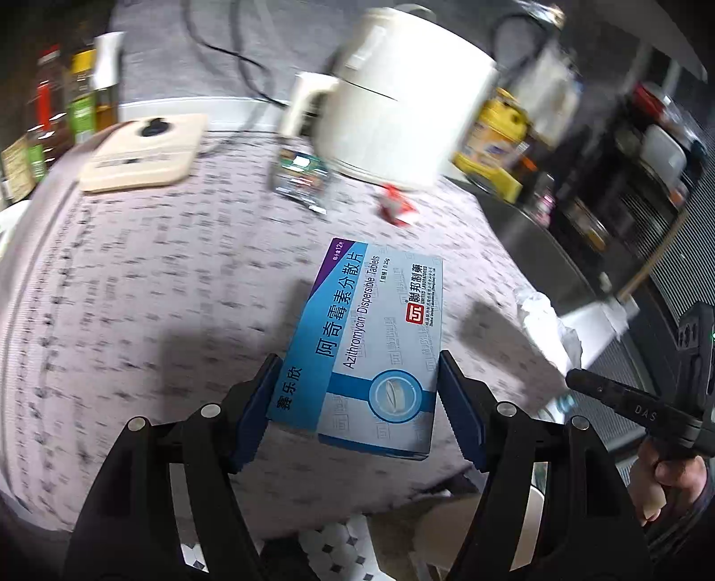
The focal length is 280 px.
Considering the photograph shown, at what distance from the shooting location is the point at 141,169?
0.221 meters

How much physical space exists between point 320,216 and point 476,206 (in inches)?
11.72

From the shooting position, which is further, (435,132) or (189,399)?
(435,132)

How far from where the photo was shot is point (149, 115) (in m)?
0.318

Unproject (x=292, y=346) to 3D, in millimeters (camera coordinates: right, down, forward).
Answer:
(-27, 25, 111)

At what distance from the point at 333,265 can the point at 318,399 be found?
0.224 ft

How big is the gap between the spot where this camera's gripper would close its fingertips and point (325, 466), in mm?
79

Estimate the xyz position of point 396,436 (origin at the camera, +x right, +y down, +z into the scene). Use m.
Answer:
(0.015, 0.056, 0.091)

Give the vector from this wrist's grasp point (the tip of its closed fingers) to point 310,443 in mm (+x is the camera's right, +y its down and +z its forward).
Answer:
(-29, 63, 20)

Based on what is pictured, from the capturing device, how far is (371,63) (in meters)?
0.252

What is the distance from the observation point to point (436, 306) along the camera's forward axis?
0.432ft

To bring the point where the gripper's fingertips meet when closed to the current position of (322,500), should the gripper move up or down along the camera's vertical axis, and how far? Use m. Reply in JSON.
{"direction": "down", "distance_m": 0.093}

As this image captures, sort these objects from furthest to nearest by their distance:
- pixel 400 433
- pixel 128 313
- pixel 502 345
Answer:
pixel 502 345
pixel 128 313
pixel 400 433

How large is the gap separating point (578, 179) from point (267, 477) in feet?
3.146

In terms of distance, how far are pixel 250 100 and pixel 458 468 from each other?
0.597m

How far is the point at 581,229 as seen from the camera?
1.681ft

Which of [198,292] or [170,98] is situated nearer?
[198,292]

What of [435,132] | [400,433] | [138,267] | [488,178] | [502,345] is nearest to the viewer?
[400,433]

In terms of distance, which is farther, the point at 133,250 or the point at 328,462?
the point at 133,250

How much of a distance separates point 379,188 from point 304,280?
0.217 metres

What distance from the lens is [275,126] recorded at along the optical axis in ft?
1.460

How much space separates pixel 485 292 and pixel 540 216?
0.346 metres

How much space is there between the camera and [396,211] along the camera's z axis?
33.3 centimetres

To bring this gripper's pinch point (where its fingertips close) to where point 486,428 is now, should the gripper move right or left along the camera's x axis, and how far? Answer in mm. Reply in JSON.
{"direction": "right", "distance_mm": 38}

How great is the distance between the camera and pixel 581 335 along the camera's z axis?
341mm

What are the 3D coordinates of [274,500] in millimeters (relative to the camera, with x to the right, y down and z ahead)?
(-48, 124, 118)

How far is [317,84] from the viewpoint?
1.023ft
